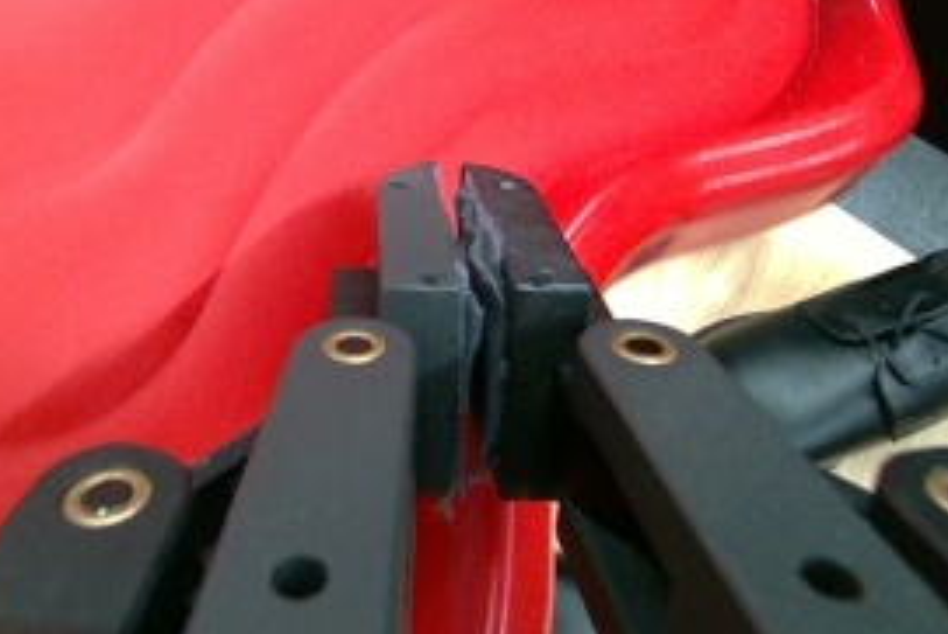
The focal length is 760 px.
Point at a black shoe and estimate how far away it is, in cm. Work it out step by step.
Position in the image: (865, 362)
Edges: (878, 279), (926, 426)
Span in pixels = √((926 - 878)² + (426 - 279)²) = 155 px
True span ≈ 8.2 cm
Distance from the camera = focal length · true span / span in pixels = 760 · 8.2 / 155 = 40.2 cm
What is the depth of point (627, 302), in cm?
49.3
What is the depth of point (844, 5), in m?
0.169
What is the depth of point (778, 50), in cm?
16.3
